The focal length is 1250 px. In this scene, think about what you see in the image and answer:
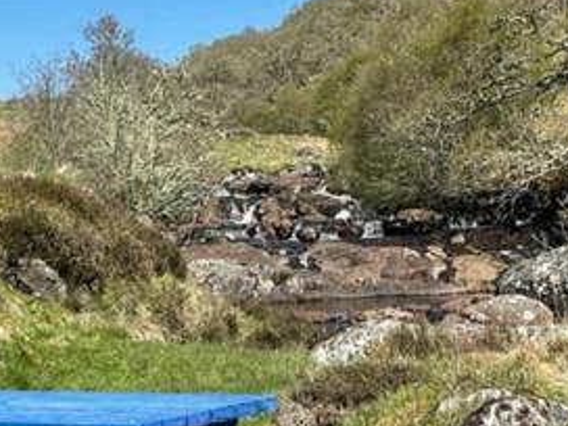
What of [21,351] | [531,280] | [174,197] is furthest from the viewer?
[174,197]

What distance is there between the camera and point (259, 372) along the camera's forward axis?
16.1 m

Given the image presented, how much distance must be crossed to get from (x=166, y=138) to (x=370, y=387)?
850 inches

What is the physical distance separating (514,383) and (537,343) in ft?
6.55

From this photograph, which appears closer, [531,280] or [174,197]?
[531,280]

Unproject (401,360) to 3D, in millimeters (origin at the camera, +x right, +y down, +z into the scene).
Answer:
(1086, 1359, 11578)

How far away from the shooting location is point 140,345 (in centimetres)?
1806

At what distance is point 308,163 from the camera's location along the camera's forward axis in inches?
2424

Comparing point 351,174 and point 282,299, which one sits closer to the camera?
point 282,299

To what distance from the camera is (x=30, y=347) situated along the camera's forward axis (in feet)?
53.2

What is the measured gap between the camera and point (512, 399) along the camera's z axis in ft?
30.6

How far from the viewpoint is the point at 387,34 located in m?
48.5

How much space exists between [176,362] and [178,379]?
3.18 ft

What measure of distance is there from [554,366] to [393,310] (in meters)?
14.6

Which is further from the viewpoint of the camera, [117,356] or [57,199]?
[57,199]

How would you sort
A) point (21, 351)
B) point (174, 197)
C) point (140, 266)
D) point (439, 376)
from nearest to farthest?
point (439, 376)
point (21, 351)
point (140, 266)
point (174, 197)

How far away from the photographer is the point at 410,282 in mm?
30633

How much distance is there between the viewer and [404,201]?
41124 mm

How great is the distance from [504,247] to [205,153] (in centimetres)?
872

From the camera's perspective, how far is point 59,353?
53.5ft

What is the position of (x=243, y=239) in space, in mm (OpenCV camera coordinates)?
(-1268, 810, 38673)

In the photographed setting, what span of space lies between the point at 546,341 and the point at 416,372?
64.5 inches

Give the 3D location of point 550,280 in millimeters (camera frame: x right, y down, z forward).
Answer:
(5477, 1399, 26013)
